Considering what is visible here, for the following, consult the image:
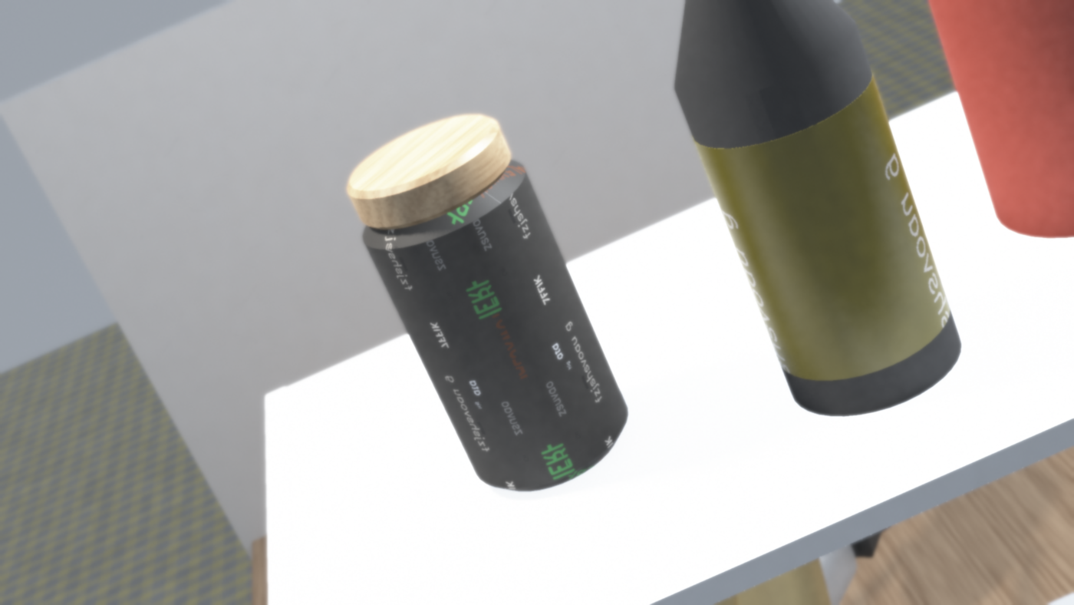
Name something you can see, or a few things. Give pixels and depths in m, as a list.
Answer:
- jar (489, 303): 0.570 m

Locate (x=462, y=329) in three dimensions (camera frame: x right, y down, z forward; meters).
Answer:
(-0.025, 0.009, 0.575)

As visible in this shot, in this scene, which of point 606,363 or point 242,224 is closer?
point 606,363

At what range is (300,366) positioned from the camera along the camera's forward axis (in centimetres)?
188.3

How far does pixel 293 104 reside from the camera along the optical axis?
1776 millimetres

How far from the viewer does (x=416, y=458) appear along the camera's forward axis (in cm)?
66.7

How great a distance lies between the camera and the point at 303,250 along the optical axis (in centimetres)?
183.5

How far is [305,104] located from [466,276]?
1248mm

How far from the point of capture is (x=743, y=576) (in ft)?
1.72

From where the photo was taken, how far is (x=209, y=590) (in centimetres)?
355.6

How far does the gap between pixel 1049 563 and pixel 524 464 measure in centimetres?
90.0

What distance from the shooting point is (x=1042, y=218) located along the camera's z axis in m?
0.62

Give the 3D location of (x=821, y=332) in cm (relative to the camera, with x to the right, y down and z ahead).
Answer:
(9.3, 1.0, 55.8)

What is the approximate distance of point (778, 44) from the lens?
0.52 metres

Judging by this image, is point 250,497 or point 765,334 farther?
point 250,497

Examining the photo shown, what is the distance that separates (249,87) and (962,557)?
85.3 cm

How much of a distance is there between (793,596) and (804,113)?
0.53 m

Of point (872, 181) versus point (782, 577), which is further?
point (782, 577)
